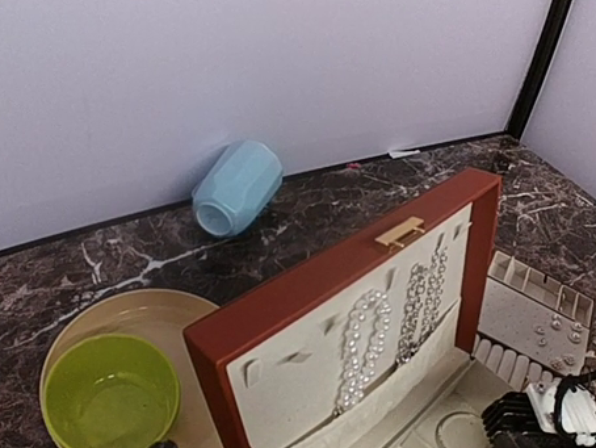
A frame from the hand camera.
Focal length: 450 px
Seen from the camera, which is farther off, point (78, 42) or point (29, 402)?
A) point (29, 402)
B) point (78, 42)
B)
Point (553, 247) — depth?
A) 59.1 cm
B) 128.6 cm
A)
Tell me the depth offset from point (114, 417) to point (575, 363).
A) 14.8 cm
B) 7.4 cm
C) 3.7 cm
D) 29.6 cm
B)
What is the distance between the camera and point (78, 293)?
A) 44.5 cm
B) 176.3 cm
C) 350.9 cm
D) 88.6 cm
A)
